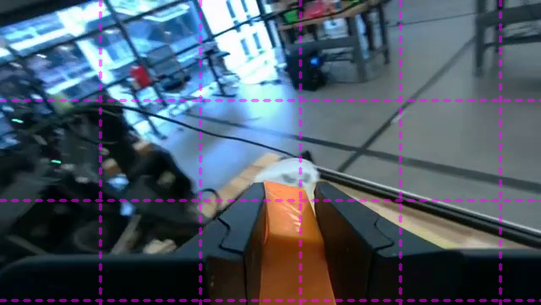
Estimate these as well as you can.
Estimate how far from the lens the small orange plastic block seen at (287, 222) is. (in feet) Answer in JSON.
{"estimate_ft": 0.3}
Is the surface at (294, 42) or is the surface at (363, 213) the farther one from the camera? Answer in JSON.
{"estimate": "surface at (294, 42)"}
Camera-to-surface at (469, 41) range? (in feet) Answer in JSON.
{"estimate_ft": 11.1}
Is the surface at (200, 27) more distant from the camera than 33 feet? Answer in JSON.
{"estimate": false}
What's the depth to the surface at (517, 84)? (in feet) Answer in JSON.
{"estimate_ft": 7.6}
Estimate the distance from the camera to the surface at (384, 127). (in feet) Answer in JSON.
{"estimate_ft": 8.0}
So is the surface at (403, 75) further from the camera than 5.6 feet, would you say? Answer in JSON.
{"estimate": true}
